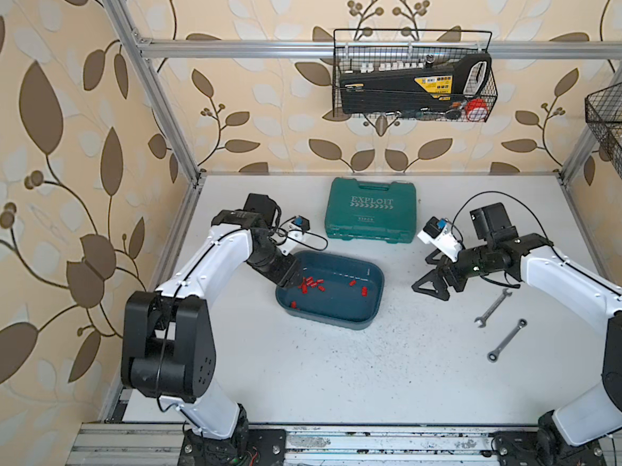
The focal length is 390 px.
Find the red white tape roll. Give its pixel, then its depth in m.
(476, 108), 0.880 m
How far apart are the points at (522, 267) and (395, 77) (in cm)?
46.6
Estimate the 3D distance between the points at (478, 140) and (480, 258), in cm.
53.7
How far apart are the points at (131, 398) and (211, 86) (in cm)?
76.1
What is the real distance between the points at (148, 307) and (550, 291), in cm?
55.4
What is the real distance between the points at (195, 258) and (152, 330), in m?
0.10
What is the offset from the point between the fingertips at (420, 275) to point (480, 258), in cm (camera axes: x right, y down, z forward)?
9.6, -5.0, -11.0
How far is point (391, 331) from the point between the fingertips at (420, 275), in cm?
15.9
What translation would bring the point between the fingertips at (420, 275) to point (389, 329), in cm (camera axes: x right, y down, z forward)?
-6.4, 13.4, 5.7
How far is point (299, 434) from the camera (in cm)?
78.3
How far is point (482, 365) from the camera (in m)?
0.87
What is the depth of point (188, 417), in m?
0.56
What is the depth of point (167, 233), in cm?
114.6
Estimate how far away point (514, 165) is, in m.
1.25
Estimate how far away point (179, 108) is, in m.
1.09
